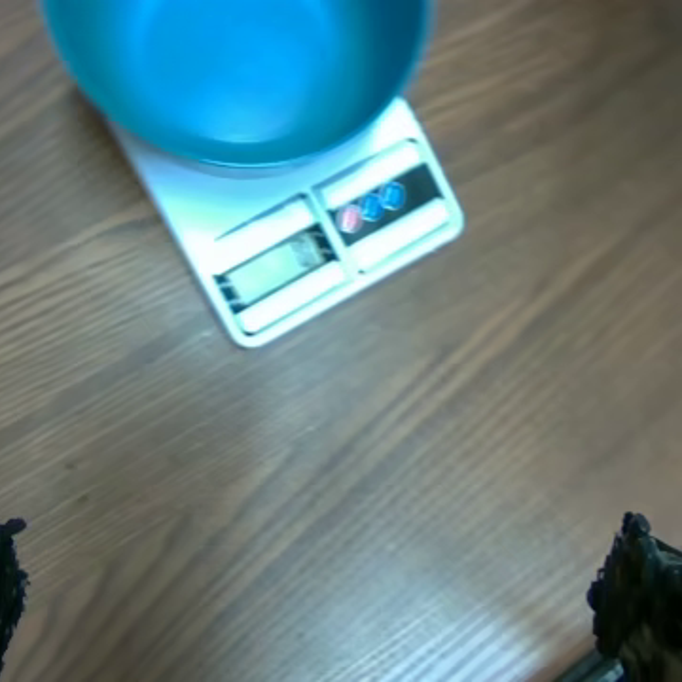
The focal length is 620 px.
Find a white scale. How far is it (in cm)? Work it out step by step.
Position in the image: (296, 233)
Edges: (180, 244), (413, 114)
Size in the image = √((413 - 180)² + (244 - 114)²) = 267 px
Physical size ≈ 15.3 cm
Depth = focal length × physical size / size in the image = 620 × 15.3 / 267 = 35.5 cm
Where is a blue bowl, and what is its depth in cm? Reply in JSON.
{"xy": [247, 82], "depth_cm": 33.0}
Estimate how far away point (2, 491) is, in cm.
32.6
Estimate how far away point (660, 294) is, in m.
0.398
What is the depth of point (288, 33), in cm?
33.6
